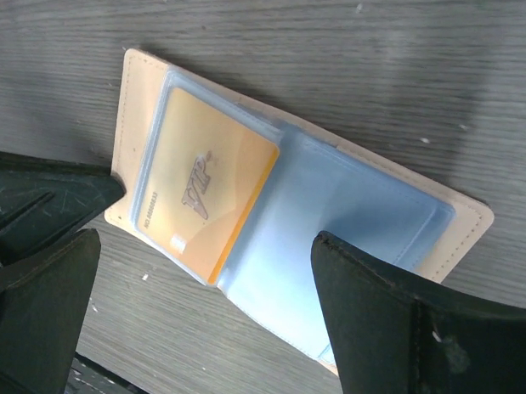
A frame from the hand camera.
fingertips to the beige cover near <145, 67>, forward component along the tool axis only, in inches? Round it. 3
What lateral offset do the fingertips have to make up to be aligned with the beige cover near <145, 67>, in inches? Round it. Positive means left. 1
